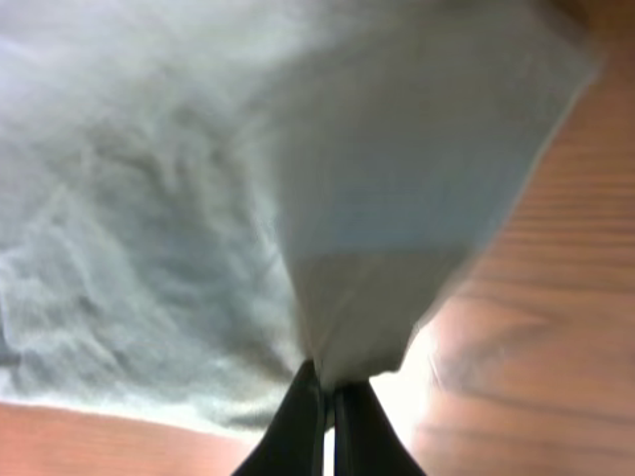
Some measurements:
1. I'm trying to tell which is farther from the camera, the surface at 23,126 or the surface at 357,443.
The surface at 23,126
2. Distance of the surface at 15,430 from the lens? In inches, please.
~9.6 inches
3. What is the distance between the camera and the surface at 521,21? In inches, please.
~5.6 inches
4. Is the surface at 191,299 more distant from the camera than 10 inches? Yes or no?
No
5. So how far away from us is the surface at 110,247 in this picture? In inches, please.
~7.8 inches
